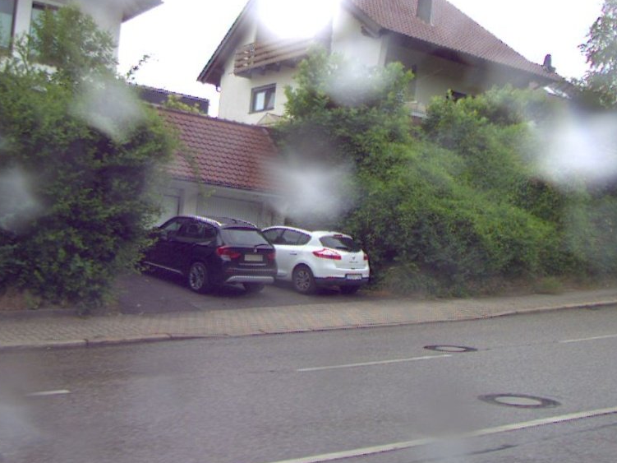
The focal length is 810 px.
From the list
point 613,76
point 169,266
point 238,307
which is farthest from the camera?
point 613,76

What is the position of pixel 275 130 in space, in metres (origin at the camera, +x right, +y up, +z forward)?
(-1.04, 2.84, 23.95)

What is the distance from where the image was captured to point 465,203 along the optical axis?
69.8ft

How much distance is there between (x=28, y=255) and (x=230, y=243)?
5125 millimetres

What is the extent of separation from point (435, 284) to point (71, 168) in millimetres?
10623

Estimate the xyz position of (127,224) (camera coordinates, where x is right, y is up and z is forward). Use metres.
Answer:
(-3.22, 0.12, 14.05)

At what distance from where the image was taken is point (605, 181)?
2712cm

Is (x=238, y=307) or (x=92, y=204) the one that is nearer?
(x=92, y=204)

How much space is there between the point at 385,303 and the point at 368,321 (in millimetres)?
2684

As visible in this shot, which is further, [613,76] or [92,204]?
[613,76]

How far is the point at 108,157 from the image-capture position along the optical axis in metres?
13.1

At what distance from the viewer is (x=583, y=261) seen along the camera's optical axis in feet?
87.3

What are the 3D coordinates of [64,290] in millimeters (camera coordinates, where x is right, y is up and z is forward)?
(-4255, -995, 13620)

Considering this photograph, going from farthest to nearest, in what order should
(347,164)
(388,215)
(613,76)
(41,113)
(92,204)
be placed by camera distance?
(613,76)
(347,164)
(388,215)
(92,204)
(41,113)

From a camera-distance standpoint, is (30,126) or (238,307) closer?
(30,126)

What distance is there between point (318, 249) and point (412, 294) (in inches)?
102

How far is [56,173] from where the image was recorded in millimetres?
12843

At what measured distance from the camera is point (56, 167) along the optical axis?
495 inches

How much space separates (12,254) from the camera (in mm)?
13030

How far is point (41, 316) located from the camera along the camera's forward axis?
12.9 m

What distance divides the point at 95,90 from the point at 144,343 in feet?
14.1

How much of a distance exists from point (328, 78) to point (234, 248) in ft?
24.9

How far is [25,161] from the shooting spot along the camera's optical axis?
1249cm
